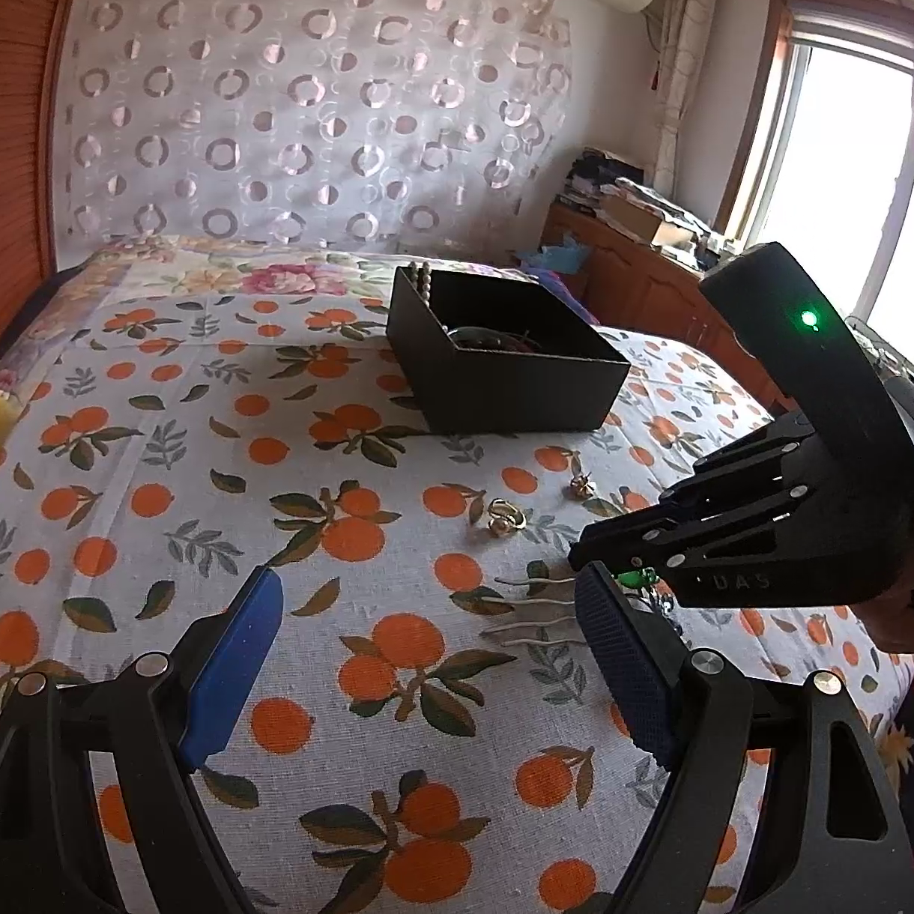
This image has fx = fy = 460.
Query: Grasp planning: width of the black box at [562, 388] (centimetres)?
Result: 16.1
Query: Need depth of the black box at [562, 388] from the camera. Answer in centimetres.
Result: 27.0
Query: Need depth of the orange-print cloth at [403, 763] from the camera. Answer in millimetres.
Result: 129
